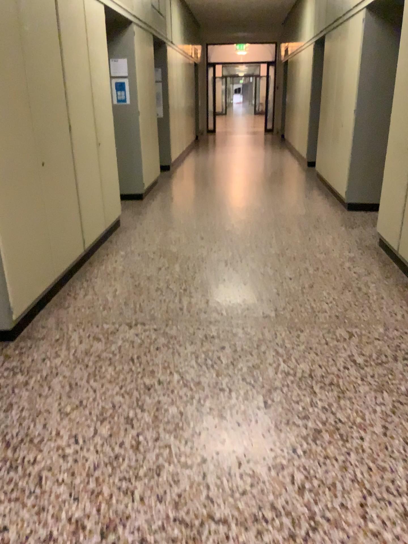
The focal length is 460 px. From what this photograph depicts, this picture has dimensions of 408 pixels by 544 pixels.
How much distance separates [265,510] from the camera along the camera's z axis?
1.63m

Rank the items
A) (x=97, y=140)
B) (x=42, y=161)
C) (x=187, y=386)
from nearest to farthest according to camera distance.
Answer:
(x=187, y=386) → (x=42, y=161) → (x=97, y=140)

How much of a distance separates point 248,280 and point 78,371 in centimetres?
164

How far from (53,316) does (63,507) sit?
1.58 meters

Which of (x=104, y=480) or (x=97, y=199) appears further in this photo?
(x=97, y=199)

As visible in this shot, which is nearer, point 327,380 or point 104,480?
point 104,480

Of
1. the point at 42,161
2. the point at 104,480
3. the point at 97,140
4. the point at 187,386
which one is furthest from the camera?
the point at 97,140

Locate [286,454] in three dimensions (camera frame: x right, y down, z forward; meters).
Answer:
(0.34, 0.78, 1.87)

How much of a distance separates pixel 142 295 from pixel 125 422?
1420 mm

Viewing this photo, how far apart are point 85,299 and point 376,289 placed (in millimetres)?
2163

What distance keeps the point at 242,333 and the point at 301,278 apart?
1030 millimetres

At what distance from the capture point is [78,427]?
2043 millimetres

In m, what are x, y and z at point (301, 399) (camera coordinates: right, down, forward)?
(0.48, 0.65, 2.21)

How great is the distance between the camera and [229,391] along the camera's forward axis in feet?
7.49

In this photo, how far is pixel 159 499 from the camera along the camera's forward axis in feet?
5.50

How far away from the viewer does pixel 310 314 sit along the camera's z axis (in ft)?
10.0

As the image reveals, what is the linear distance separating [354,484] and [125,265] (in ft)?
8.86

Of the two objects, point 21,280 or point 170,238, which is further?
point 170,238

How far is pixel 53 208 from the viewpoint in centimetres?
316

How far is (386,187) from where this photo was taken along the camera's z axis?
388cm

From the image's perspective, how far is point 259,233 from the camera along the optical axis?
15.6ft

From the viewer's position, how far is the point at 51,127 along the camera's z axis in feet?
10.2

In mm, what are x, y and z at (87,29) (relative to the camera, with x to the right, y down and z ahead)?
(-958, -1951, 3762)
